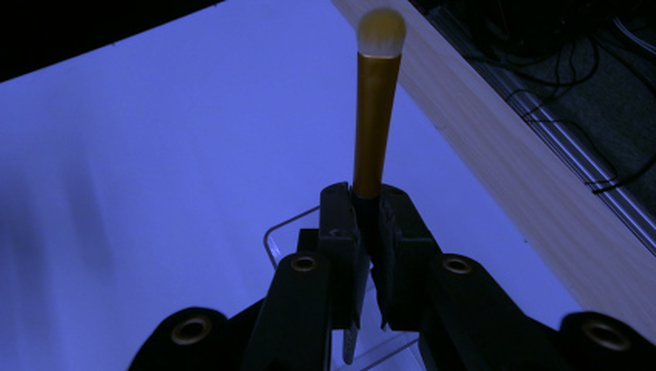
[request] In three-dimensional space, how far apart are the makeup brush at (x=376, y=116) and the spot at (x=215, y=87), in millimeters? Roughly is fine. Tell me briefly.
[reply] roughly 316 mm
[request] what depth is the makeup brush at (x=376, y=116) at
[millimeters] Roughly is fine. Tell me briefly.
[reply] I'd estimate 79 mm.
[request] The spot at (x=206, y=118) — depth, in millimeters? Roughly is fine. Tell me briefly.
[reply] Looks like 338 mm.
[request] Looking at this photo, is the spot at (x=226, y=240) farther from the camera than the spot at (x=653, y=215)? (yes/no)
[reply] no
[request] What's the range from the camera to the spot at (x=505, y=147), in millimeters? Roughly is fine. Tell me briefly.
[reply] Looks like 344 mm.
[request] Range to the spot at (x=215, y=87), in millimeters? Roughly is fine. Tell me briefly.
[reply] About 353 mm from the camera.
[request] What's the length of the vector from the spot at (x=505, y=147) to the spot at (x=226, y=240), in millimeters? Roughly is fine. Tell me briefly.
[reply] ~287 mm
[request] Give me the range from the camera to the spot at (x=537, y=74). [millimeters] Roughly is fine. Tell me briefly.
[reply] Somewhere near 1357 mm.
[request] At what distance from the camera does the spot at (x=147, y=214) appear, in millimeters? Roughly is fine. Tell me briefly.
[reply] Estimated at 298 mm.
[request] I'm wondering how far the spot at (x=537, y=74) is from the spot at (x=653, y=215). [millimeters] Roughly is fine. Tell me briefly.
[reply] Roughly 645 mm in a straight line.
